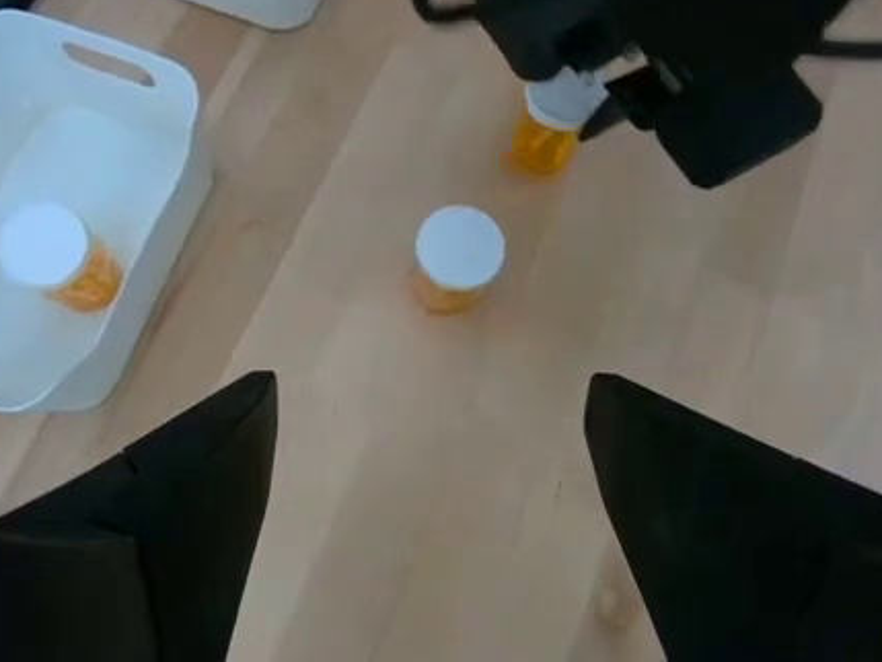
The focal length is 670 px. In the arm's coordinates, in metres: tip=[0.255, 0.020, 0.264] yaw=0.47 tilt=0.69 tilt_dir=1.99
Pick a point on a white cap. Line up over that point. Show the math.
White cap: at (461, 241)
Where the gripper would land: (367, 501)
Offset right in the image ≈ 0.046 m
Offset up in the image ≈ 0.127 m
Image right, in the arm's axes = (cos(yaw), sin(yaw)) = (cos(0.47), sin(0.47)) = (0.892, 0.453)
Image up, in the arm's axes = (-sin(yaw), cos(yaw)) = (-0.453, 0.892)
Move = offset right · image right + offset up · image up = 0.046 · (0.892, 0.453) + 0.127 · (-0.453, 0.892) = (-0.016, 0.134) m
Goal = tip + move = (0.255, 0.020) + (-0.016, 0.134) = (0.239, 0.154) m
Length of the move = √((-0.016)² + 0.134²) = 0.135 m
Lined up to begin with (within 0.02 m)? 0.135 ≥ 0.02, so no
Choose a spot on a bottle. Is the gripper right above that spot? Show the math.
Bottle: at (562, 99)
Where the gripper would land: (367, 501)
Offset right in the image ≈ 0.103 m
Offset up in the image ≈ 0.205 m
Image right, in the arm's axes = (cos(yaw), sin(yaw)) = (cos(0.47), sin(0.47)) = (0.892, 0.453)
Image up, in the arm's axes = (-sin(yaw), cos(yaw)) = (-0.453, 0.892)
Move = offset right · image right + offset up · image up = 0.103 · (0.892, 0.453) + 0.205 · (-0.453, 0.892) = (-0.001, 0.230) m
Goal = tip + move = (0.255, 0.020) + (-0.001, 0.230) = (0.254, 0.250) m
Length of the move = √((-0.001)² + 0.230²) = 0.230 m
Lined up (within 0.02 m)? 0.230 ≥ 0.02, so no
